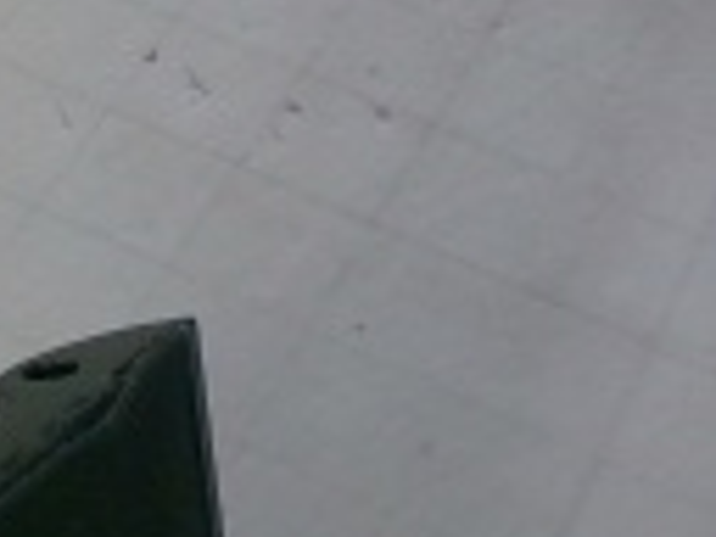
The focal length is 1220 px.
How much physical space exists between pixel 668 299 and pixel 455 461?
41mm

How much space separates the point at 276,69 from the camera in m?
0.210

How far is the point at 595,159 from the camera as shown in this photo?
0.195 m

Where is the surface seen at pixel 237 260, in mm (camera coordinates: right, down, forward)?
(-17, -1, 195)

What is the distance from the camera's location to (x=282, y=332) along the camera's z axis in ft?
0.619

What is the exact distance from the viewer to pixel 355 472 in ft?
0.581

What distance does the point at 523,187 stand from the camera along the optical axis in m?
0.195

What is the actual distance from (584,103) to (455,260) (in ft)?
0.117

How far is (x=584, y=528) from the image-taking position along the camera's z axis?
16.9 cm

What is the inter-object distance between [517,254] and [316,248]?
0.101 feet

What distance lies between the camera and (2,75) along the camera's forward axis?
216 mm

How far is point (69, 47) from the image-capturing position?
0.711 feet

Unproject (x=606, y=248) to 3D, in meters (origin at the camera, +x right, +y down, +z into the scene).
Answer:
(0.039, -0.003, 0.188)

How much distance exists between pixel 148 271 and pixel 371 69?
0.049 m

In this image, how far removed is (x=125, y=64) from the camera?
21.4cm

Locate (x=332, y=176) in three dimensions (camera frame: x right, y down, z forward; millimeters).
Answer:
(-3, -15, 200)
